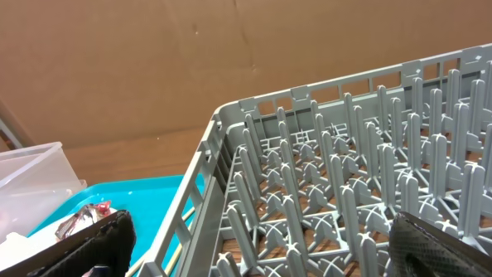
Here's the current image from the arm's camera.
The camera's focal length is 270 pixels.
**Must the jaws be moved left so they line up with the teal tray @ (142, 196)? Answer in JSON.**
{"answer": true}

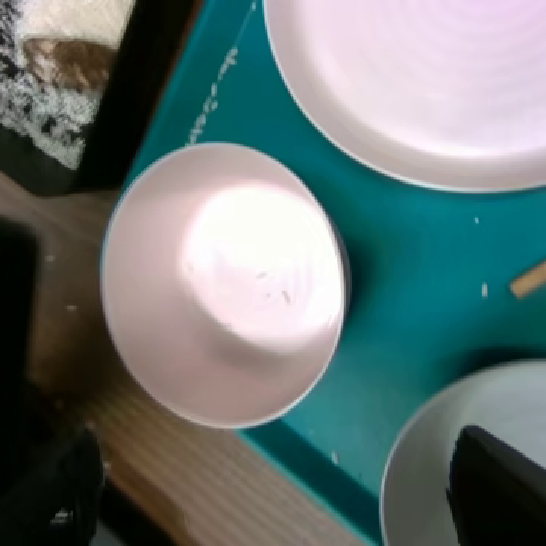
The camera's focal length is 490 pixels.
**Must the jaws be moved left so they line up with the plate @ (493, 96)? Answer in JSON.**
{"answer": false}

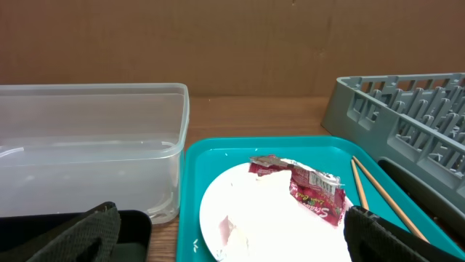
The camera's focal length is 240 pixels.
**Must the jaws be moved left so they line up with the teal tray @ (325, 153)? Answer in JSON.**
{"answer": false}

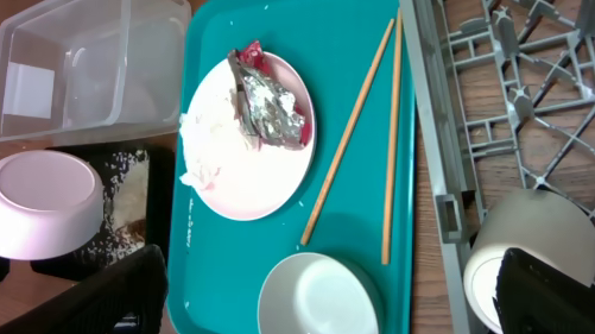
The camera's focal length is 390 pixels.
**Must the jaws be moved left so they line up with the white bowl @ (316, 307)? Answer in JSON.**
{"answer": true}

